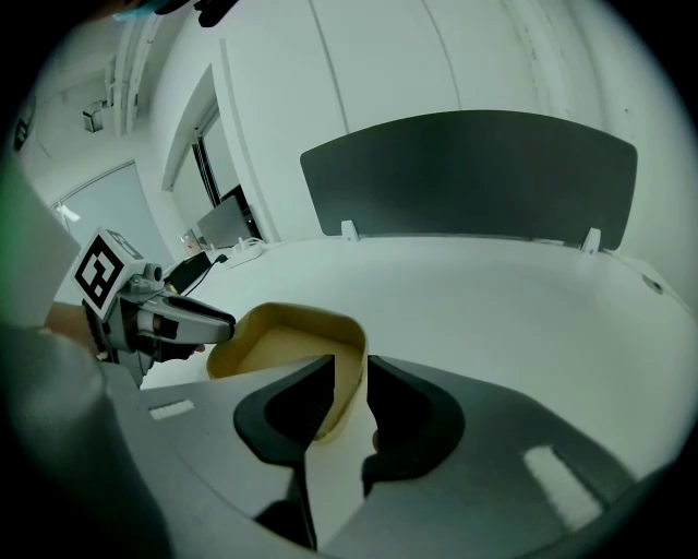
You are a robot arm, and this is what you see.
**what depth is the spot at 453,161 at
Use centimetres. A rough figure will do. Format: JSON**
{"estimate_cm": 24}

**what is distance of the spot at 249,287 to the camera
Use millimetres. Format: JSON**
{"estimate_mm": 365}

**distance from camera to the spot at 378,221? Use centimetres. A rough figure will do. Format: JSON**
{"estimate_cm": 38}

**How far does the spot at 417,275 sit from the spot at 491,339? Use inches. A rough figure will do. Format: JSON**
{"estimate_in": 6}

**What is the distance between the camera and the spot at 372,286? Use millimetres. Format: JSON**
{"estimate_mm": 262}

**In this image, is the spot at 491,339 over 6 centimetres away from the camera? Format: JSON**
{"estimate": true}

